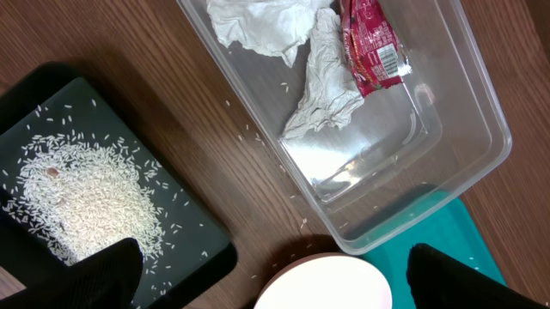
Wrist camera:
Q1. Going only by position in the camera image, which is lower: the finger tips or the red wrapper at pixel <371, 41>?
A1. the finger tips

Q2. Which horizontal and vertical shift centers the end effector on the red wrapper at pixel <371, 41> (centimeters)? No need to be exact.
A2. right by 10; up by 5

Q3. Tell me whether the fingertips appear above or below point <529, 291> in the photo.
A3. above

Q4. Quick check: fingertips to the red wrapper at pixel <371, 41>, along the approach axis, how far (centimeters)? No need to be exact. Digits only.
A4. 23

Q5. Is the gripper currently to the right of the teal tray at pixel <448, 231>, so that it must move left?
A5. no

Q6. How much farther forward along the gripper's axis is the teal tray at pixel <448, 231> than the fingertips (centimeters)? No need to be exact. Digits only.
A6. 23

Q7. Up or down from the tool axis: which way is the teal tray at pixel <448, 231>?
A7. down

